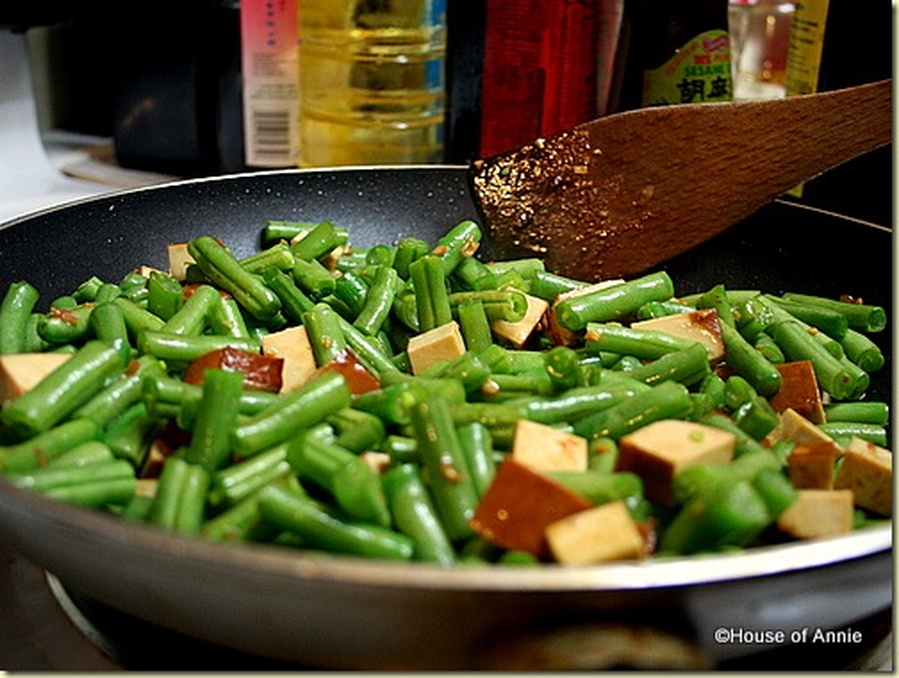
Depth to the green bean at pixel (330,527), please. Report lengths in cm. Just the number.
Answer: 38.5
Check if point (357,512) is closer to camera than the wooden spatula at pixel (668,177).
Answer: yep
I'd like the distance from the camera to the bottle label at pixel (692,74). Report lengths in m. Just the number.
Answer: 0.691
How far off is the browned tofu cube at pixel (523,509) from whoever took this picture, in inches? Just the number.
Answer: 15.3
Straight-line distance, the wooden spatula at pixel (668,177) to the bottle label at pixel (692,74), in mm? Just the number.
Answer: 123
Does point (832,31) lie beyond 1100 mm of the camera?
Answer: nope
